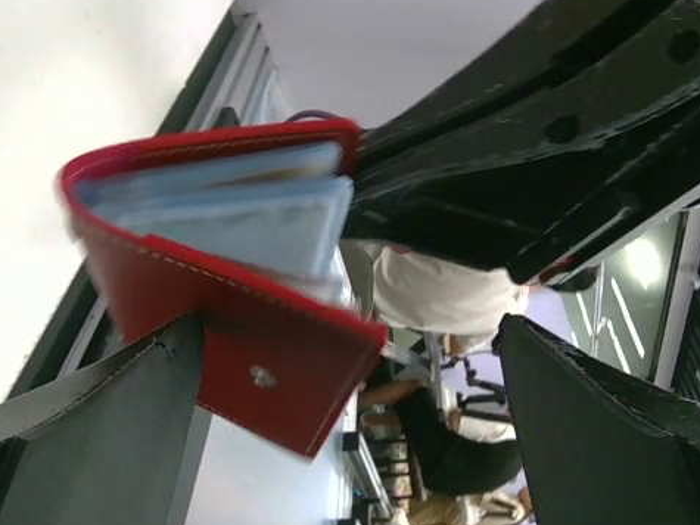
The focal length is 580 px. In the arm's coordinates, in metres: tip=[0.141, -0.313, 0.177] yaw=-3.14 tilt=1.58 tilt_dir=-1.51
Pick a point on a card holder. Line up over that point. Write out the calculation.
Card holder: pixel (288, 354)
Spot straight below the gripper: left of the image
Error right in the image ≈ -0.006 m, ignoring height (the point only appears right of the landing spot because of the viewpoint)
Error up in the image ≈ -0.010 m
Image right, in the arm's axes = (cos(yaw), sin(yaw)) = (cos(-3.14), sin(-3.14)) = (-1.000, -0.002)
Image up, in the arm's axes = (-sin(yaw), cos(yaw)) = (0.002, -1.000)
Move = error right * image right + error up * image up = -0.006 * (-1.000, -0.002) + (-0.010) * (0.002, -1.000) = (0.006, 0.010) m
New position = tip + move = (0.141, -0.313) + (0.006, 0.010) = (0.147, -0.303) m
Distance to move = sqrt(0.006^2 + 0.010^2) = 0.012 m
Lined up before the move (within 0.02 m)? 0.012 < 0.02, so yes
